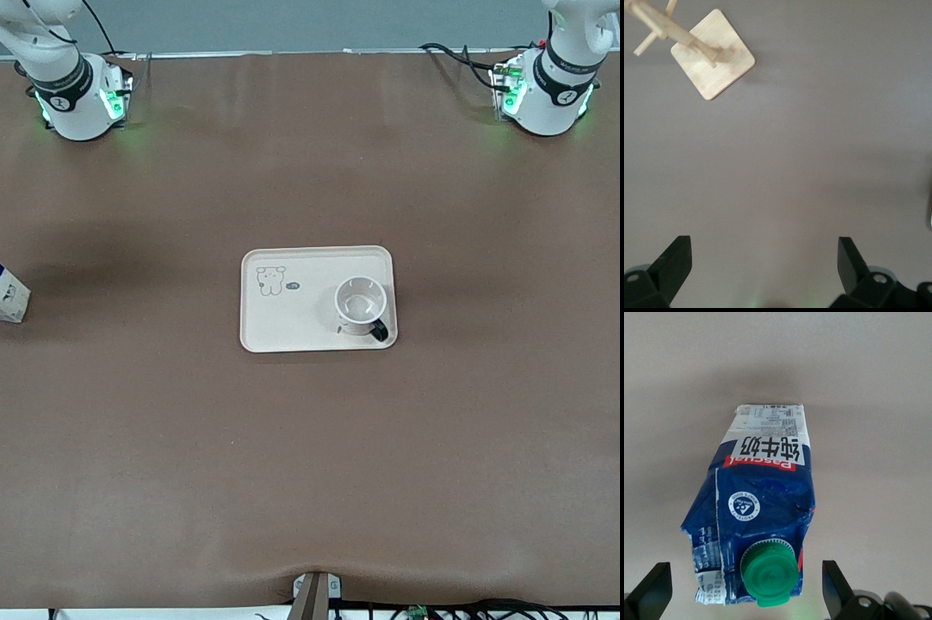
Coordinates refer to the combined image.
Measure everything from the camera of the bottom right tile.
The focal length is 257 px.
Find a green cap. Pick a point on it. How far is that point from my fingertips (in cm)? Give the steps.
Where the fingertips would meet: at (746, 565), depth: about 16.4 cm
Green cap: at (768, 577), depth: about 13.0 cm
Forward = object depth - fingertip depth = 13.0 - 16.4 = -3.4 cm
Right of the fingertips: about 1.3 cm
Down from the fingertips: about -0.6 cm
Distance = sqrt(forward^2 + right^2 + down^2) = sqrt((-3.4)^2 + 1.3^2 + (-0.6)^2) = 3.7 cm
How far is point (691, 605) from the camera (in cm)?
48.3
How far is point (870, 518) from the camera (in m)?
0.359
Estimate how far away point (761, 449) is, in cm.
17.7
